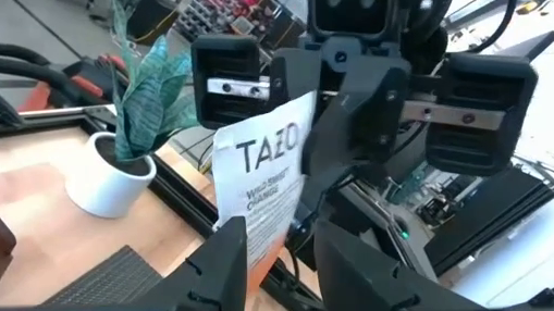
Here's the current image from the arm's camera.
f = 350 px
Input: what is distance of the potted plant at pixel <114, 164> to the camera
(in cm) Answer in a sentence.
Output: The depth is 43.9 cm.
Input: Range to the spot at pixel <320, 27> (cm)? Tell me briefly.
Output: Somewhere near 21.9 cm.
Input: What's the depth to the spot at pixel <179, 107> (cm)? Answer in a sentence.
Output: The spot at pixel <179, 107> sits about 43.0 cm away.
